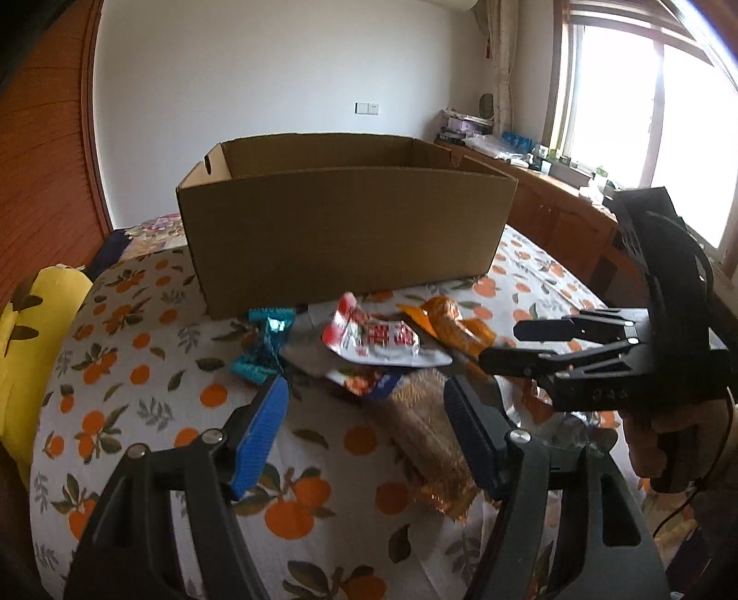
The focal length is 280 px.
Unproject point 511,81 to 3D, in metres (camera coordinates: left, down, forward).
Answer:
(-1.042, -1.615, 1.363)

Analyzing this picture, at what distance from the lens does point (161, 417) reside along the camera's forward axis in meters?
0.15

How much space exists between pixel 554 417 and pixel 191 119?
6.787 feet

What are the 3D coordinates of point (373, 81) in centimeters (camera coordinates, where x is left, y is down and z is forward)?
(-4.7, -153.2, 150.0)

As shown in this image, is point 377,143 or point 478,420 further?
point 377,143

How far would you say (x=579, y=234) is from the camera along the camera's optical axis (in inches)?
41.35

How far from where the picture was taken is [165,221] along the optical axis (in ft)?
2.94

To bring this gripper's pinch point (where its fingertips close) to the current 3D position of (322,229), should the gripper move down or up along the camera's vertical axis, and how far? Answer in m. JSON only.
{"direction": "up", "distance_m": 0.091}

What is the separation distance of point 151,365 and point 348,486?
0.18 meters

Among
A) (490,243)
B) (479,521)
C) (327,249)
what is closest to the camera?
(479,521)

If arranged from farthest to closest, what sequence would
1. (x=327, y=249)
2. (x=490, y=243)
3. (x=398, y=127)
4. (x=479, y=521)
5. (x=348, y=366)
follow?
(x=398, y=127)
(x=490, y=243)
(x=327, y=249)
(x=348, y=366)
(x=479, y=521)

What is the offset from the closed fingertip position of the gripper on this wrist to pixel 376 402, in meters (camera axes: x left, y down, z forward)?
(-0.006, 0.022, 0.028)

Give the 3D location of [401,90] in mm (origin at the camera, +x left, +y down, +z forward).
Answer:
(-247, -1538, 1594)

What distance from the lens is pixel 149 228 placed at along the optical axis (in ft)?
2.73

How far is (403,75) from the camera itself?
151.6 cm

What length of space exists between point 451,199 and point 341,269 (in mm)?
113

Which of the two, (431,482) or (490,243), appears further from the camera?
(490,243)

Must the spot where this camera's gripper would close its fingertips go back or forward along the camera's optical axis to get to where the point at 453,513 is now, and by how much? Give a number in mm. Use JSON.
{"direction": "back", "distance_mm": 27}

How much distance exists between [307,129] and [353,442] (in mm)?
1949

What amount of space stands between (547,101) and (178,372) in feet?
7.20

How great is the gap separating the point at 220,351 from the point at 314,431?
0.328ft

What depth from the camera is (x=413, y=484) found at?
0.455 feet

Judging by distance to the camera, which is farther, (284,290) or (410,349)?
(284,290)

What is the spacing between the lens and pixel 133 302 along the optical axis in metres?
0.23

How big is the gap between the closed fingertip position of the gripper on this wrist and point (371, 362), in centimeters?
4.8

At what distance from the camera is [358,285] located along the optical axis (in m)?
0.26

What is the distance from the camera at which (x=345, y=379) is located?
0.558ft
